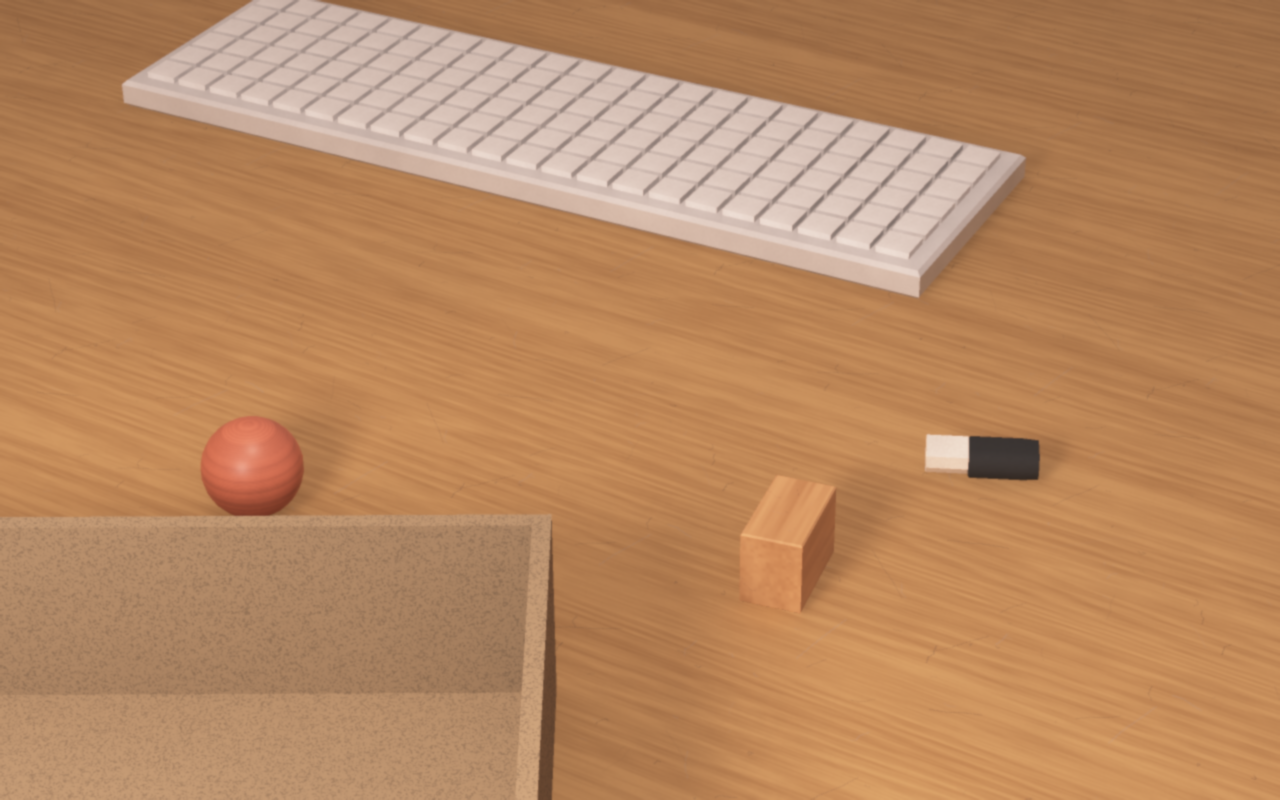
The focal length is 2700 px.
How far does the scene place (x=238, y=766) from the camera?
92.4 cm

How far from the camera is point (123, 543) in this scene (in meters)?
0.92

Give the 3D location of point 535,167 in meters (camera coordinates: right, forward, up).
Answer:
(-0.049, 1.274, 0.110)

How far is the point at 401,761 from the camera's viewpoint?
3.038 ft

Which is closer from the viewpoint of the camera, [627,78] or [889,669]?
[889,669]

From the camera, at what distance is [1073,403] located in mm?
1123

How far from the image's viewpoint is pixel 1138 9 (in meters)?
1.46

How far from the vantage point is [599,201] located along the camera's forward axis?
125.4 centimetres

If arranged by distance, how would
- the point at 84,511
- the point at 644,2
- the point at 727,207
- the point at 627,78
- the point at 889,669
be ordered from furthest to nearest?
the point at 644,2 > the point at 627,78 > the point at 727,207 > the point at 84,511 > the point at 889,669

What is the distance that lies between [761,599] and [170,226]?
1.310 feet

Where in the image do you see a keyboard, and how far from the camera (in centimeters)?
(590, 139), 129.5 centimeters

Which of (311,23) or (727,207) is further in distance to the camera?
(311,23)

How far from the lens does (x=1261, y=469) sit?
1.08 metres

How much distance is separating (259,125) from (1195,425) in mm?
493

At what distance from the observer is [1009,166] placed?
127.5 cm

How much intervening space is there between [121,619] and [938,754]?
0.942 ft

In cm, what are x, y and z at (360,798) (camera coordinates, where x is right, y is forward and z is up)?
(-9.4, 91.0, -13.4)

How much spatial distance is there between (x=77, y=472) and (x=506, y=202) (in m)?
0.28

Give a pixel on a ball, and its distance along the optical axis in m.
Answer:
(252, 467), 1.031 m
